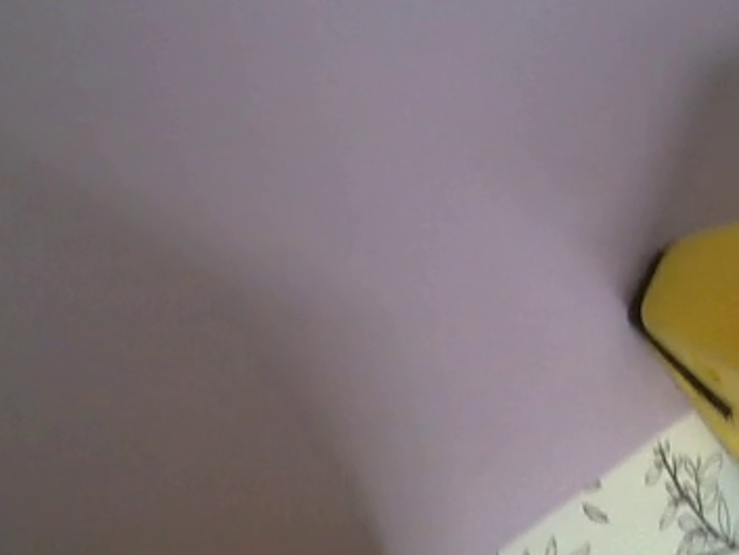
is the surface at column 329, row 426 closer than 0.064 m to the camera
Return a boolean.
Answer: False
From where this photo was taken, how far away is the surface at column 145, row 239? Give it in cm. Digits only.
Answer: 8.9
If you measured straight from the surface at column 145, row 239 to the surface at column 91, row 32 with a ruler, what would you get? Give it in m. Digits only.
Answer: 0.022
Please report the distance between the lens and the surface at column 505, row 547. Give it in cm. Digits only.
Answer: 11.4
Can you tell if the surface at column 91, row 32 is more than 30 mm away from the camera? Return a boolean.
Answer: True
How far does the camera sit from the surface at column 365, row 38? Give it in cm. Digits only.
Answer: 10.2
